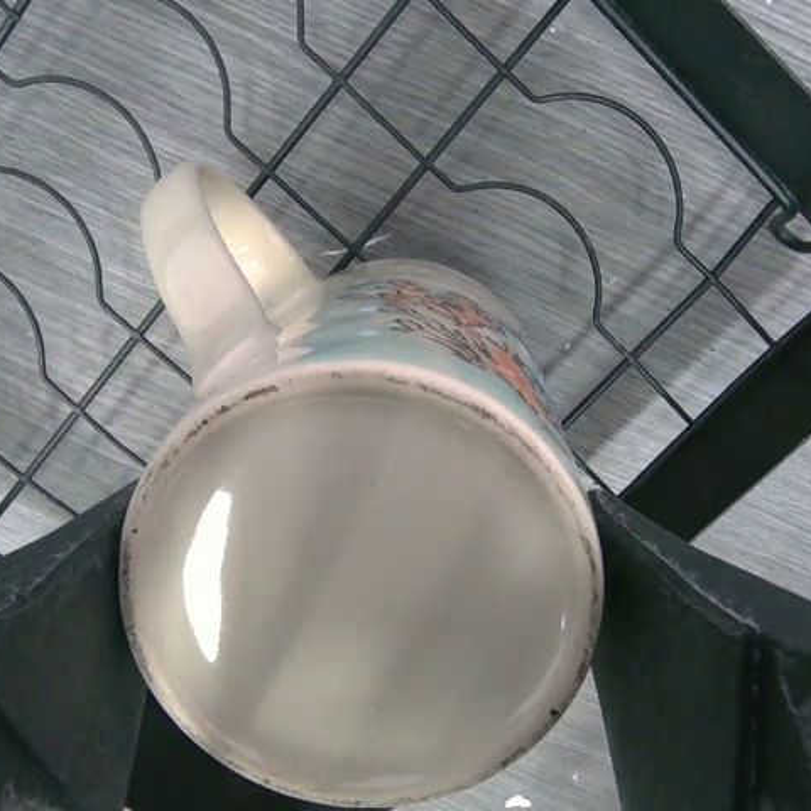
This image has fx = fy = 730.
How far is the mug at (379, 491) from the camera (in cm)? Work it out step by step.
True size ≈ 6.4 cm
Edges: (141, 477), (588, 504)
Apparent size = √((588 - 141)² + (504 - 477)²) = 448 px
Depth = focal length × true size / apparent size = 730 × 6.4 / 448 = 10.4 cm
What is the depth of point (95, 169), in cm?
23.6
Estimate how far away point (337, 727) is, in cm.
11.0
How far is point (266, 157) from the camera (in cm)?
23.2
